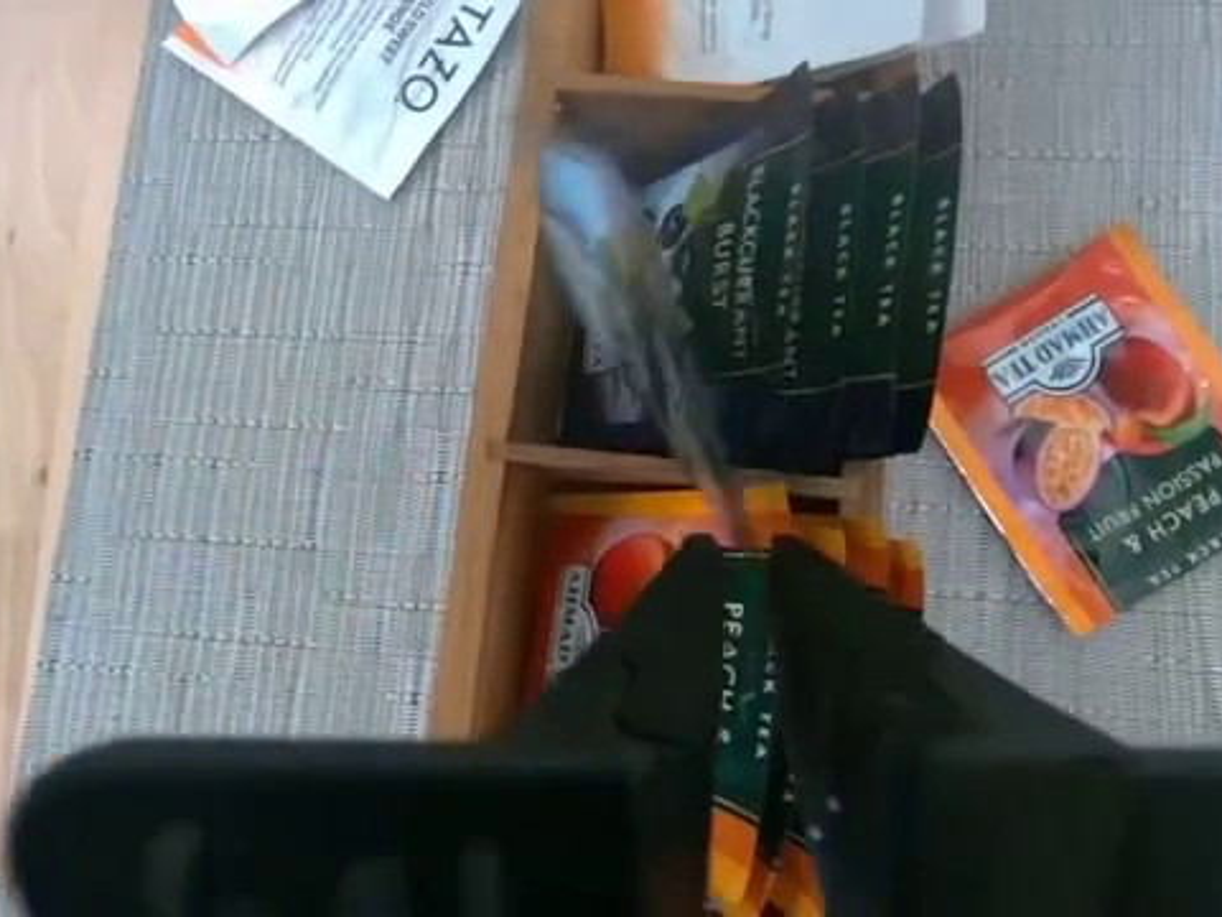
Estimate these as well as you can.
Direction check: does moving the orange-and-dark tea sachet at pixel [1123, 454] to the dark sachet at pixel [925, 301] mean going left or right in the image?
Left.

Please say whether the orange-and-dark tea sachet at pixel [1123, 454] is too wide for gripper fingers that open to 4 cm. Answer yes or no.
Yes.

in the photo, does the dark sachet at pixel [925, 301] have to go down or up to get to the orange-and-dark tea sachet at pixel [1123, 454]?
Down.

